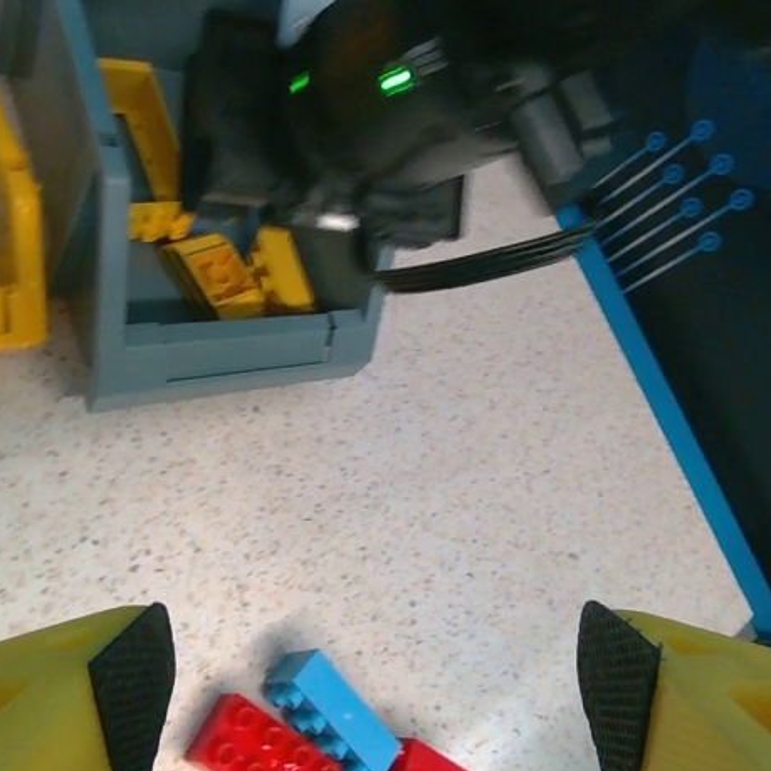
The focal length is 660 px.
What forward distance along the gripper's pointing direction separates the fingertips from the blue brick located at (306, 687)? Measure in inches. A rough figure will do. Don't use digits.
Five inches
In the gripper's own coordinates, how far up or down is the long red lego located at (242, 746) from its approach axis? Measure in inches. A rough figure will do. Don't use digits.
Down seven inches
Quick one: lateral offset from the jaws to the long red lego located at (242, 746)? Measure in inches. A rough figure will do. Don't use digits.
Left two inches
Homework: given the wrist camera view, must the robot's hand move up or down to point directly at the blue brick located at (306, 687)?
Down
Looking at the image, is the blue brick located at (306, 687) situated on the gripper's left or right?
Left
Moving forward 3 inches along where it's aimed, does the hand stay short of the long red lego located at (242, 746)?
Yes
